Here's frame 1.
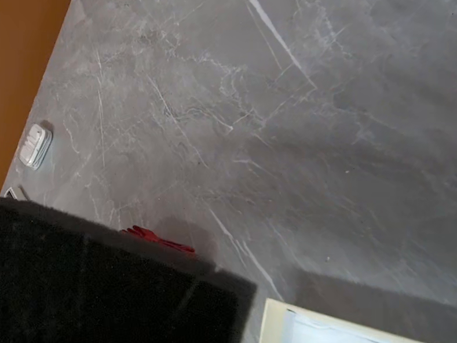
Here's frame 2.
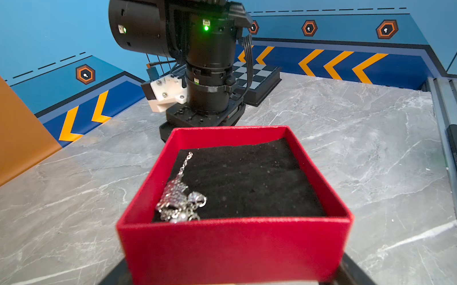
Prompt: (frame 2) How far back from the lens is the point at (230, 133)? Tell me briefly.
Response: Approximately 13.5 centimetres.

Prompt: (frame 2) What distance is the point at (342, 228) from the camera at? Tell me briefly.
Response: It's roughly 6.3 centimetres from the lens.

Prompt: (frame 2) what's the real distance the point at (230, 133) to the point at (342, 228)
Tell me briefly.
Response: They're about 8.6 centimetres apart.

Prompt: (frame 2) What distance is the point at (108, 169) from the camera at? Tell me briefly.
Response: Its depth is about 40.2 centimetres.

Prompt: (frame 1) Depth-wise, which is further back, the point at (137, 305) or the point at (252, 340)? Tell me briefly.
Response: Probably the point at (252, 340).

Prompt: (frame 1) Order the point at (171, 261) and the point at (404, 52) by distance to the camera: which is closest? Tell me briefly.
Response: Closer: the point at (171, 261)

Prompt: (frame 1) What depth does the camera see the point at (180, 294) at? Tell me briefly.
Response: I'd say 7.9 centimetres.

